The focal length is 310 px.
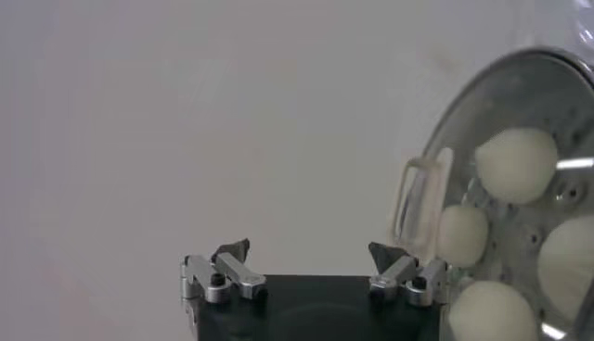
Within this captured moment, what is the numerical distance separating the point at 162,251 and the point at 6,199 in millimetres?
295

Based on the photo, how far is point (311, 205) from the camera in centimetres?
61.9

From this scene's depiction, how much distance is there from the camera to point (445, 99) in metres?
0.627

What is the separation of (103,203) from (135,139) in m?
0.136

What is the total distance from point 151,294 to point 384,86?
619mm

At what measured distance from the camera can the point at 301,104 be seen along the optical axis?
597mm

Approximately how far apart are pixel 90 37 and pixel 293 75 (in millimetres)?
374

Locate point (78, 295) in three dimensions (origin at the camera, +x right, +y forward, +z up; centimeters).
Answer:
(-41.7, 57.9, -22.8)

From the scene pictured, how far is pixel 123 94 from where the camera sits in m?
0.563

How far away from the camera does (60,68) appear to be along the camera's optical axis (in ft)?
1.799

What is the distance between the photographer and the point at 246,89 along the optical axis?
583 millimetres

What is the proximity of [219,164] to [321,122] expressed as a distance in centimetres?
21.5

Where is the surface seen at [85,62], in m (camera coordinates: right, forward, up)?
(-0.384, 0.551, 0.205)

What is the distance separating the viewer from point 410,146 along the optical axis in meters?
0.625

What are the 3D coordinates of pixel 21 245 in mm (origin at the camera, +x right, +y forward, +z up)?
(-511, 563, -129)

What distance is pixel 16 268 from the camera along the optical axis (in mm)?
564

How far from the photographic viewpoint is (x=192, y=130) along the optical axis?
0.578m
